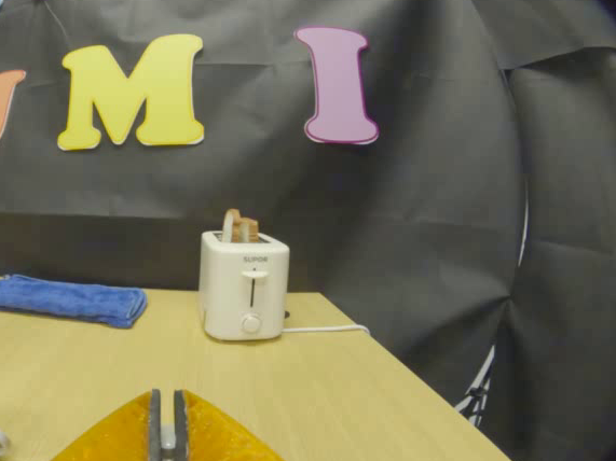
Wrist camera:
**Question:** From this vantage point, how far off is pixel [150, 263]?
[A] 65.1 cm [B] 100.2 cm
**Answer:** A

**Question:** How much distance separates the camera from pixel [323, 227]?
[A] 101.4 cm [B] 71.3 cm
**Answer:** B

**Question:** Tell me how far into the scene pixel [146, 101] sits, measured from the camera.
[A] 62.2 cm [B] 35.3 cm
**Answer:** A

